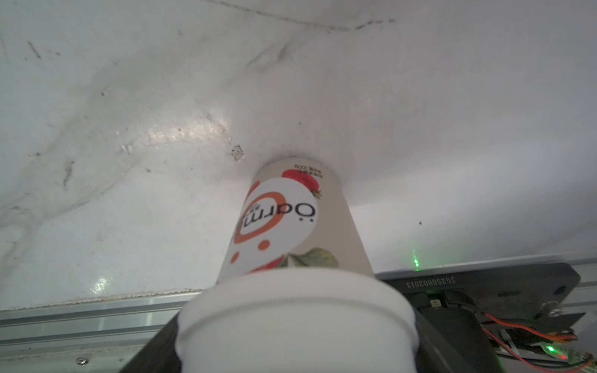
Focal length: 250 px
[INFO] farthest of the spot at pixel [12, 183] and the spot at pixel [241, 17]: the spot at pixel [12, 183]
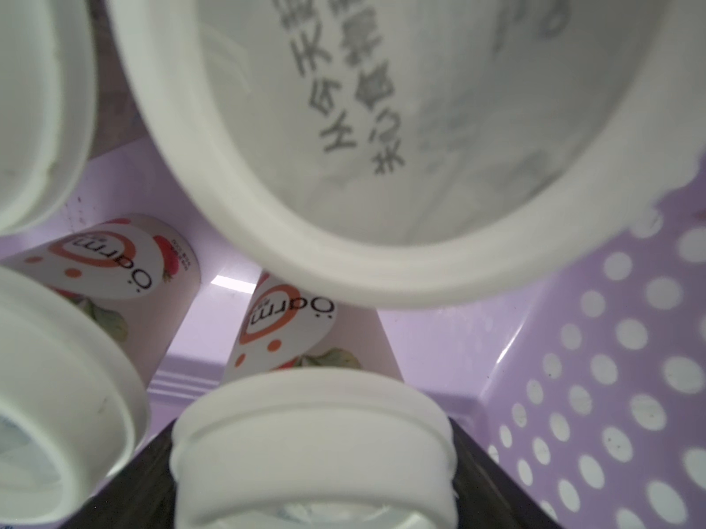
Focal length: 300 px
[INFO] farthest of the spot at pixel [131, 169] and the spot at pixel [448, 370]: the spot at pixel [448, 370]
